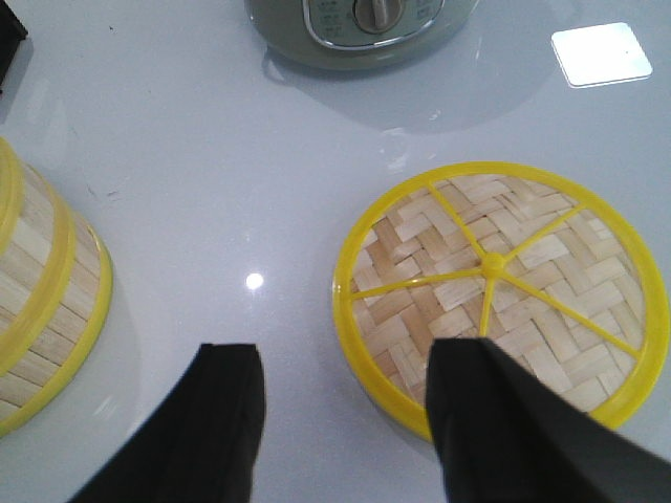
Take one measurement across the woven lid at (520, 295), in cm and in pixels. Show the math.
Real size ≈ 21.7 cm
Endpoints: (333, 305), (662, 288)
Size in pixels = √((662 - 333)² + (305 - 288)²) = 329 px
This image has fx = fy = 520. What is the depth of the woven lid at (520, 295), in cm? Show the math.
Distance = focal length × real size / size in pixels = 520 × 21.7 / 329 = 34.3 cm
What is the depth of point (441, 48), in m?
0.53
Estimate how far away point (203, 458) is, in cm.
7.5
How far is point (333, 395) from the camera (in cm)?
35.4
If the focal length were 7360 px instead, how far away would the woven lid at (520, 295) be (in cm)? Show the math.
Distance = focal length × real size / size in pixels = 7360 × 21.7 / 329 = 485.4 cm
